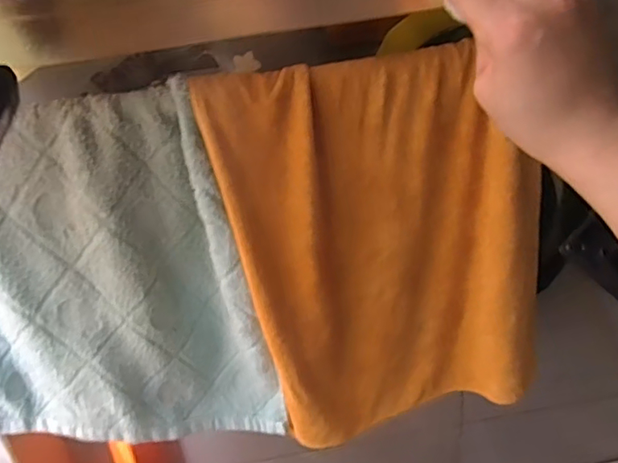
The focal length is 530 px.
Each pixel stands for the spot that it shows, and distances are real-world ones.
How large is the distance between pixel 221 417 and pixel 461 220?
1.065 feet

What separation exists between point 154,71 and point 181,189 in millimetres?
134

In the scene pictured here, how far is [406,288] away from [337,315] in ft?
0.237

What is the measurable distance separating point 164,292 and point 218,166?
0.140 m

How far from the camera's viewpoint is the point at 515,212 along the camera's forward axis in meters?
0.456

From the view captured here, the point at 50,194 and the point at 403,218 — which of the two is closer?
the point at 50,194

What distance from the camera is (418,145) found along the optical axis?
441 millimetres

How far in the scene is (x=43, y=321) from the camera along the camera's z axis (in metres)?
0.461

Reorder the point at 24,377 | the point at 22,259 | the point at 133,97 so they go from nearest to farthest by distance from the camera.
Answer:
the point at 133,97, the point at 22,259, the point at 24,377

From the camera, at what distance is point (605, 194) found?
268 mm

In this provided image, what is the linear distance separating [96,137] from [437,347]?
387 mm

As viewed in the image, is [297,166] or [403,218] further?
[403,218]

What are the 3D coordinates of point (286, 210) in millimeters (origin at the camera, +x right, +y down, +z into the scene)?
(-19, -18, 436)

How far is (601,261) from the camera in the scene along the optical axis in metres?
0.292

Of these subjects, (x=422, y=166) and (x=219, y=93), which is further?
(x=422, y=166)

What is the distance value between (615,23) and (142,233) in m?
0.585

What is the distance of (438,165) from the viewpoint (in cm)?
45.8

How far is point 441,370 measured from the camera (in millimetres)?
574

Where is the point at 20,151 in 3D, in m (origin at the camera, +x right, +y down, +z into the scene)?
(-0.217, -0.060, 0.398)

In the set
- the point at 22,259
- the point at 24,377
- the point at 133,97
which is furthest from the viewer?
the point at 24,377

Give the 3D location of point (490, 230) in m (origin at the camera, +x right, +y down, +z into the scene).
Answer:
(0.165, -0.001, 0.479)

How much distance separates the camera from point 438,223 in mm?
483

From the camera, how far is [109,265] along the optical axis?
0.443 m
